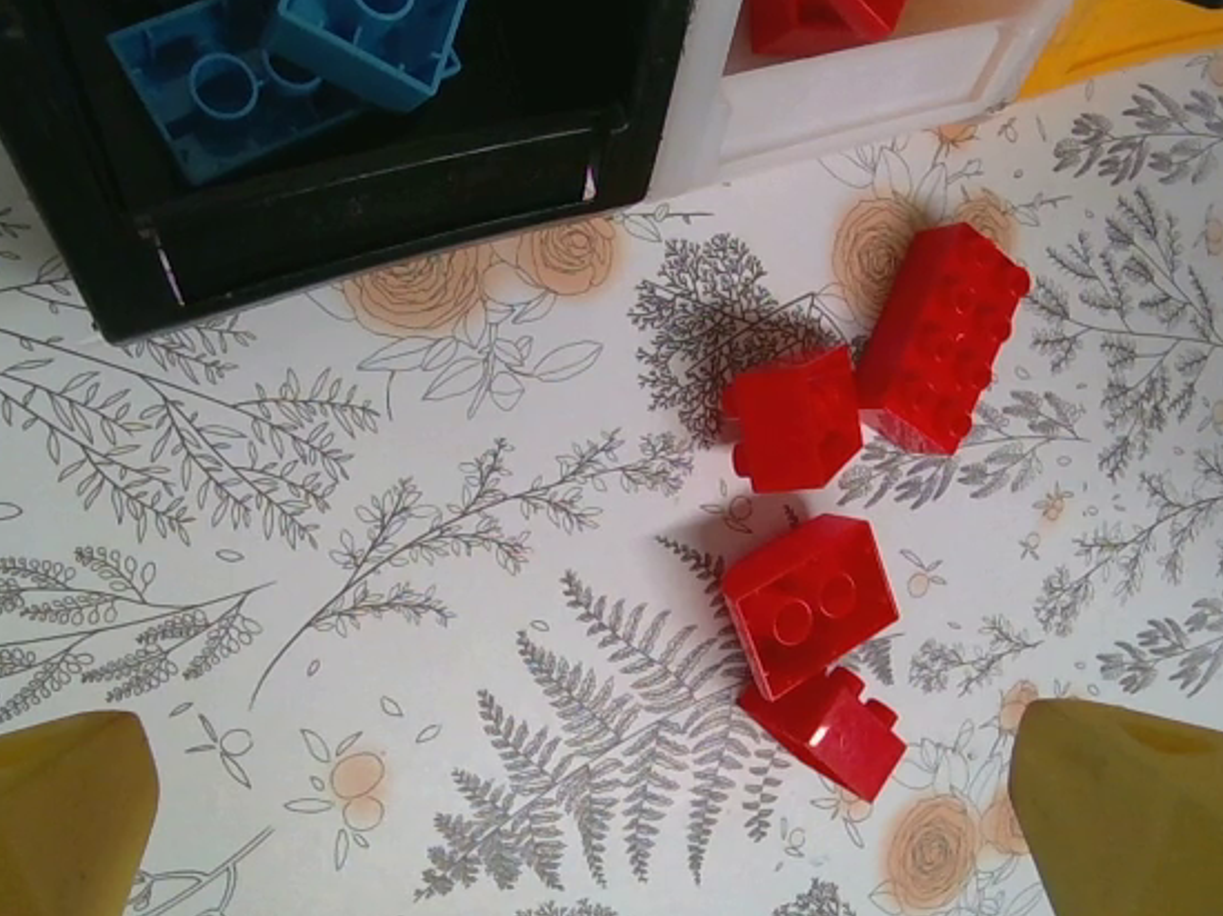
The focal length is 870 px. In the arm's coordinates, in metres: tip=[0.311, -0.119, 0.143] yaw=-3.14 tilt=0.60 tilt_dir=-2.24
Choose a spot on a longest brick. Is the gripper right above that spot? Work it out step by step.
Longest brick: at (941, 334)
Where the gripper would land: (375, 575)
Gap right in the image ≈ 0.160 m
Gap up in the image ≈ 0.061 m
Image right, in the arm's axes = (cos(yaw), sin(yaw)) = (cos(-3.14), sin(-3.14)) = (-1.000, -0.002)
Image up, in the arm's axes = (-sin(yaw), cos(yaw)) = (0.002, -1.000)
Move = gap right * image right + gap up * image up = 0.160 * (-1.000, -0.002) + 0.061 * (0.002, -1.000) = (-0.160, -0.061) m
New position = tip + move = (0.311, -0.119) + (-0.160, -0.061) = (0.151, -0.180) m
Distance to move = sqrt((-0.160)^2 + (-0.061)^2) = 0.171 m
Lined up (within 0.02 m)? 0.171 >= 0.02, so no
